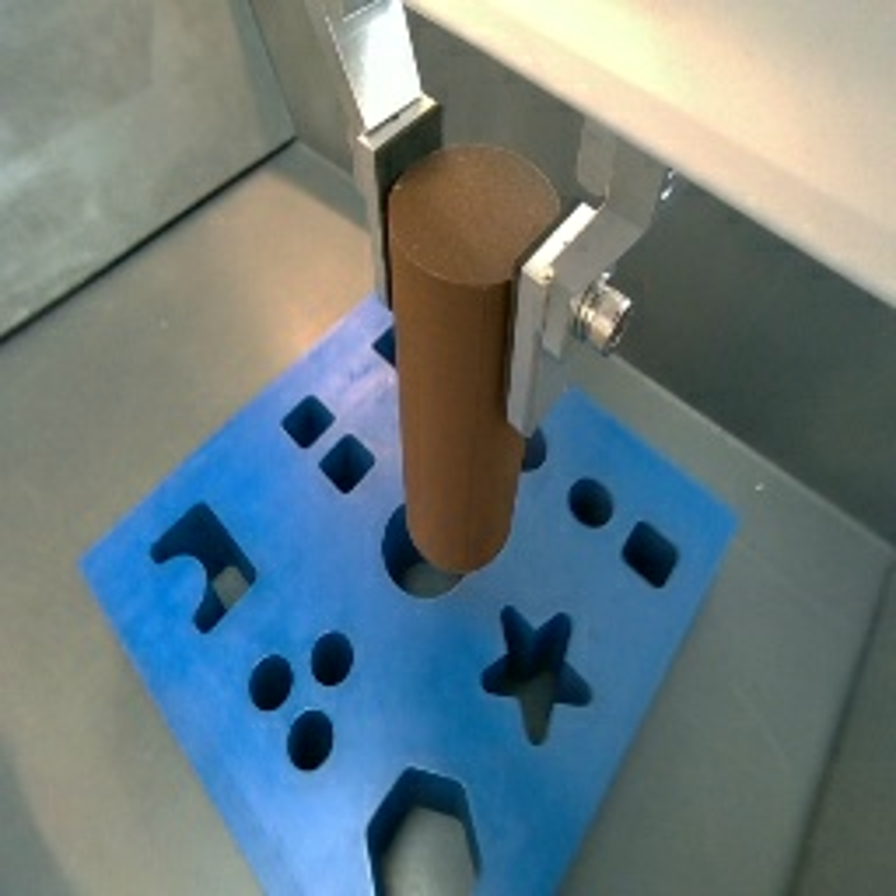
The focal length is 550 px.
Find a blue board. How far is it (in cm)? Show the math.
Position in the image: (264, 600)
Edges: (146, 501), (629, 747)
Apparent size = √((629 - 146)² + (747 - 501)²) = 542 px
Actual size ≈ 24.3 cm
Distance = focal length × actual size / apparent size = 550 × 24.3 / 542 = 24.7 cm
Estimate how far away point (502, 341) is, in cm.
12.9
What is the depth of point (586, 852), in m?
0.245
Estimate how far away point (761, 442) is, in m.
0.343
